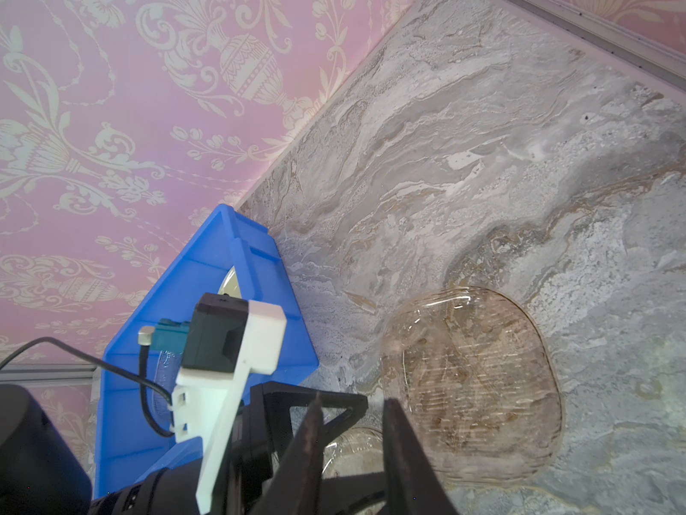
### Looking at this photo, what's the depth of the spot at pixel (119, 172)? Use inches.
about 18.7 inches

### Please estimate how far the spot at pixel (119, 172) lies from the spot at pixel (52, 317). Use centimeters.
about 41.2 centimeters

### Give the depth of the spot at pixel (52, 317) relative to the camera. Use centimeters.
about 65.5 centimeters

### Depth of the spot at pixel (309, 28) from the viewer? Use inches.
about 16.5 inches

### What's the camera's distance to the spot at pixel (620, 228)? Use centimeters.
about 22.0 centimeters

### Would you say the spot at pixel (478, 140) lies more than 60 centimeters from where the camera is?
no

